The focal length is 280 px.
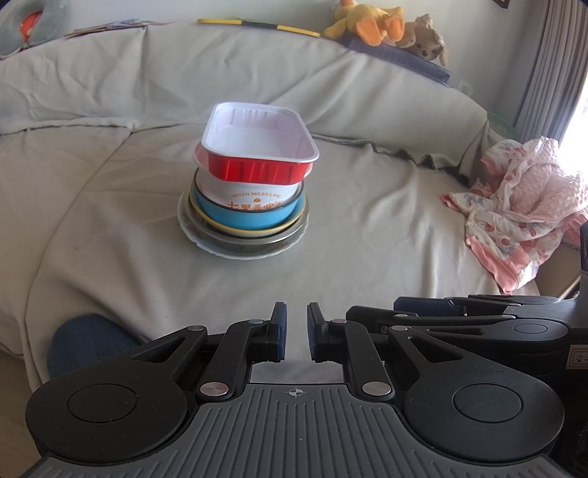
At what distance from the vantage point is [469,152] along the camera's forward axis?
76.4cm

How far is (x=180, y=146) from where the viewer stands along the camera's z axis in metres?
0.521

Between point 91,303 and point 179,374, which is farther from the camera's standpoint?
point 91,303

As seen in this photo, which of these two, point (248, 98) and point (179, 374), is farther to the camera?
point (248, 98)

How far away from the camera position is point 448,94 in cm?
69.0

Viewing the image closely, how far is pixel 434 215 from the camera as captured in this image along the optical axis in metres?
0.558

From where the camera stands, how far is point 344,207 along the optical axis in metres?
0.495

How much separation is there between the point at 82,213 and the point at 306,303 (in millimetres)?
395

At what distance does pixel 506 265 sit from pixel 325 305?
0.436 m

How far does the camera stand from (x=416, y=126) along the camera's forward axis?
739 millimetres

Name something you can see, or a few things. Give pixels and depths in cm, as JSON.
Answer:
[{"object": "white printed bowl", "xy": [250, 194], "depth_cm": 28.8}, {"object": "white plate", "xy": [242, 250], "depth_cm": 32.9}, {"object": "pink patterned cloth", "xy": [515, 213], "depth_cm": 51.8}, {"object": "blue bowl", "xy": [250, 217], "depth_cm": 30.7}, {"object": "red tray", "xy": [257, 146], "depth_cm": 34.8}, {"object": "beige cover", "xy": [367, 228], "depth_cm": 46.9}]

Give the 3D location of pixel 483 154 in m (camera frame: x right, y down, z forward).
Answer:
(0.628, -0.293, 0.724)

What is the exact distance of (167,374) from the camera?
0.062m

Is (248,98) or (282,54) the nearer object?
(282,54)

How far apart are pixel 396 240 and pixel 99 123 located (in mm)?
819

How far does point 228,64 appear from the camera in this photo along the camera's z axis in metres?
0.584

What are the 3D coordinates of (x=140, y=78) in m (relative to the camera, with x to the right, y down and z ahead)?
(-0.422, -0.447, 0.563)

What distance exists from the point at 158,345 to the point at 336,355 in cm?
6.6
